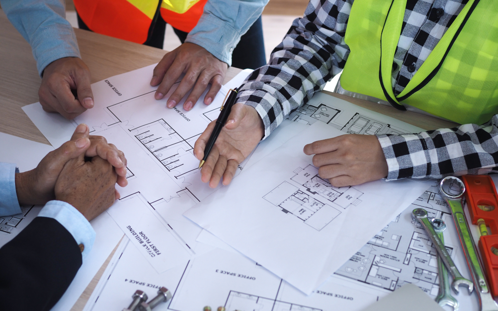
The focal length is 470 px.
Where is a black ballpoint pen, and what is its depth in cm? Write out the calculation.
Pixel: (219, 122)
Opposite edges: (199, 167), (235, 87)
Apparent size = √((235 - 199)² + (167 - 87)²) = 88 px
Real size ≈ 13.3 cm
Distance from the camera = focal length · real size / apparent size = 470 · 13.3 / 88 = 71.0 cm
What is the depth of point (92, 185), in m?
0.623
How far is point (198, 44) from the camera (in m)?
0.921
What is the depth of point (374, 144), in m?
0.686
